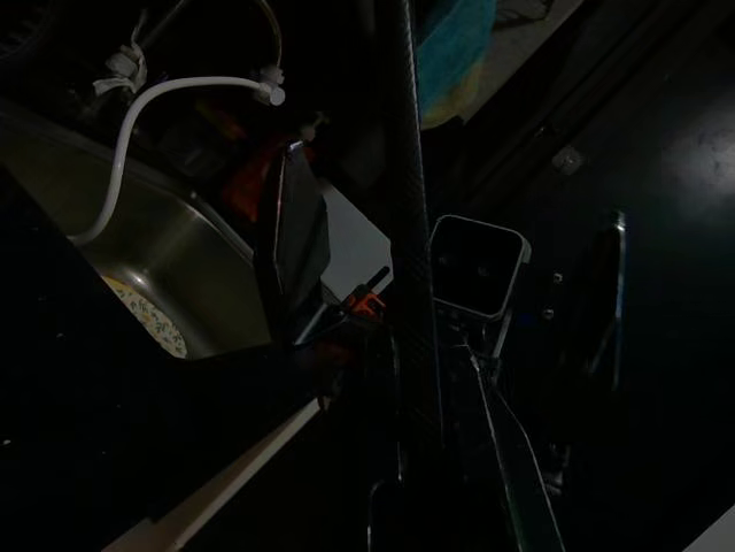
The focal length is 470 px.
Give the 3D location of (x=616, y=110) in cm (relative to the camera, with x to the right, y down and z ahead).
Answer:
(47.0, -31.0, 89.3)

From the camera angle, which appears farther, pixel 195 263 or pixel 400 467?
pixel 195 263

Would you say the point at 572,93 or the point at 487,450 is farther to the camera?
the point at 572,93

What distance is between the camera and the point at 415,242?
77 mm

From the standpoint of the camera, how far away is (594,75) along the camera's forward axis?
87.5 centimetres

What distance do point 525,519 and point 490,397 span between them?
0.020 m

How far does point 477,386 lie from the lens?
7.8 cm

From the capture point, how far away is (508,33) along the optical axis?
0.769 meters

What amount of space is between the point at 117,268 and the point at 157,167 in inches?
6.87

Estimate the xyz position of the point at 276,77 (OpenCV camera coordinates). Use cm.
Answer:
(-13.3, -26.9, 64.3)

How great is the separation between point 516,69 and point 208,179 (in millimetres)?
562

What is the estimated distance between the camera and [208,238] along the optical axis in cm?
74.2

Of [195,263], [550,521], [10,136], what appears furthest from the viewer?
[195,263]

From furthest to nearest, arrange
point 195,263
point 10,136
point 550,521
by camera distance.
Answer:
point 195,263 → point 10,136 → point 550,521

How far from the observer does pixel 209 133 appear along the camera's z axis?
31.56 inches

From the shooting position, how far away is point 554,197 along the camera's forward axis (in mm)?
916

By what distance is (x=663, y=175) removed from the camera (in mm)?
920

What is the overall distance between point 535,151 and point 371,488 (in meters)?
0.930

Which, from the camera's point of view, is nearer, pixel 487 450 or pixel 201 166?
pixel 487 450

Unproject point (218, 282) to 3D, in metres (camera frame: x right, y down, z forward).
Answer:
(-0.248, 0.016, 0.753)

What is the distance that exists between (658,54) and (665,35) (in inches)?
1.37

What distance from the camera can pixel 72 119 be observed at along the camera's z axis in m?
0.565

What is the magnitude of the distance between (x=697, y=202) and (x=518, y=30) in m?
0.514
